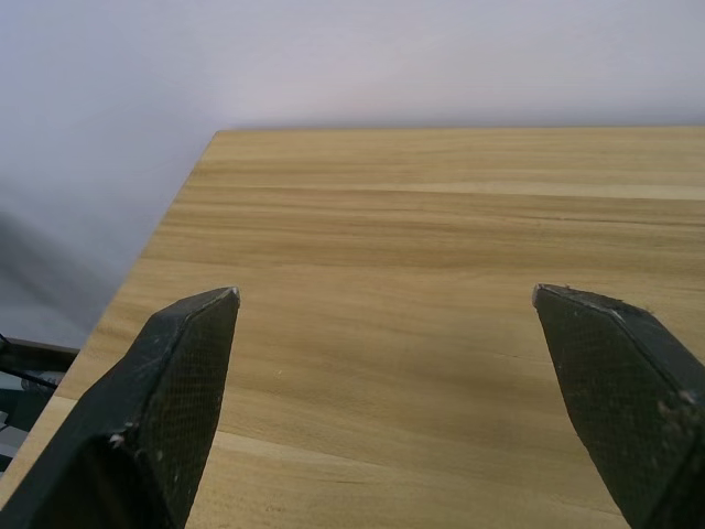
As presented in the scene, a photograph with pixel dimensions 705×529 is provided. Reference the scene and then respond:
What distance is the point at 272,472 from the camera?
0.482 feet

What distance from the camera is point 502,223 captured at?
0.678ft

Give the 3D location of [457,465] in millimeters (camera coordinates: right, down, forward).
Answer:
(33, 62, 132)

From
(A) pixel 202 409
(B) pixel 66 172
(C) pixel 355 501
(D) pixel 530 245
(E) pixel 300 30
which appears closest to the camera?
(A) pixel 202 409

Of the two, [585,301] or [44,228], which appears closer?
[585,301]

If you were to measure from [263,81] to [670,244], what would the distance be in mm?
254

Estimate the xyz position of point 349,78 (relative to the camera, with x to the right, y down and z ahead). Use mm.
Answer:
(-1, -119, 278)

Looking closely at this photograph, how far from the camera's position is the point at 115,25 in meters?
0.290

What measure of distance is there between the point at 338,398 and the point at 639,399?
0.356 feet

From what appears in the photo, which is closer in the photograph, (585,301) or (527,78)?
(585,301)

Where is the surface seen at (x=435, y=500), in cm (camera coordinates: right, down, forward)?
(2.5, 7.2, 13.0)

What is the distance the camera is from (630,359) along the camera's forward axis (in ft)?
0.223

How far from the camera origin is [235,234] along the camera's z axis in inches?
9.77

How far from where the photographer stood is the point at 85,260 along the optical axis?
22.65 inches

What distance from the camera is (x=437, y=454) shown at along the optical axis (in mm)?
137

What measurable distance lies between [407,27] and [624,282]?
0.182m

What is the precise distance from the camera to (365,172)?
0.263 metres

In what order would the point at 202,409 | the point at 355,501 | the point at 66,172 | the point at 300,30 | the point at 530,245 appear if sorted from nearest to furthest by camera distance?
the point at 202,409, the point at 355,501, the point at 530,245, the point at 300,30, the point at 66,172

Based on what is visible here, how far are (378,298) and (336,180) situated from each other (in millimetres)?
102

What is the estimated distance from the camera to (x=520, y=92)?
0.257m

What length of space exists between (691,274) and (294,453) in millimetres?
167

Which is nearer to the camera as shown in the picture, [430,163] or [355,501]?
[355,501]

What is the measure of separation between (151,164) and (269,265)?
0.241m
